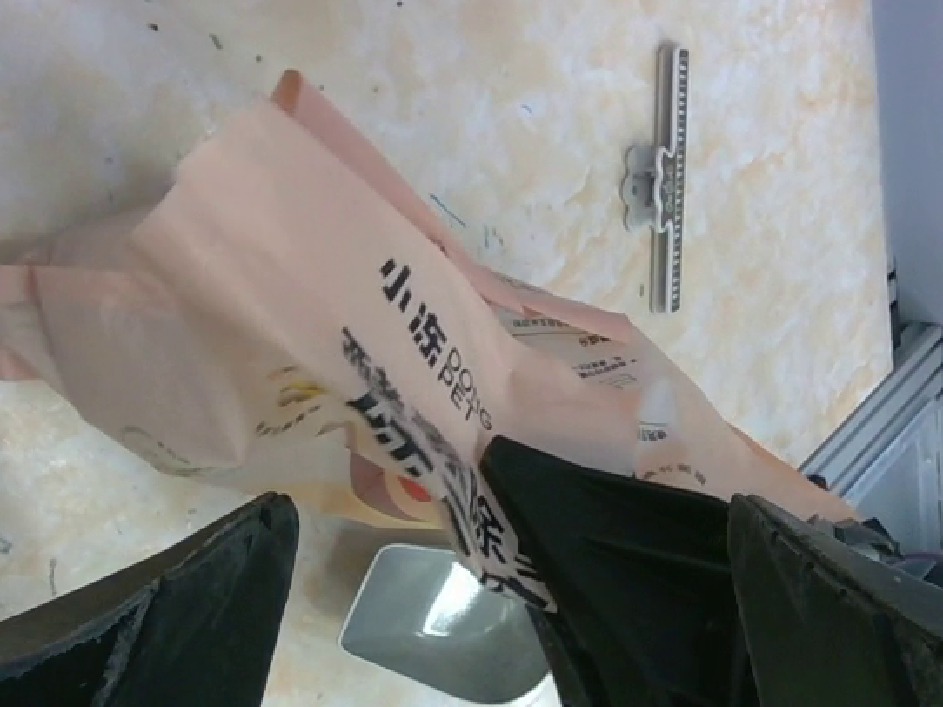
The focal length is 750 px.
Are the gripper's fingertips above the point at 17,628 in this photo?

yes

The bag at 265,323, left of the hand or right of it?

left

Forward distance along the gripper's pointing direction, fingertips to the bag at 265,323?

2.8 cm

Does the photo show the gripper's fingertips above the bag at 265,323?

no

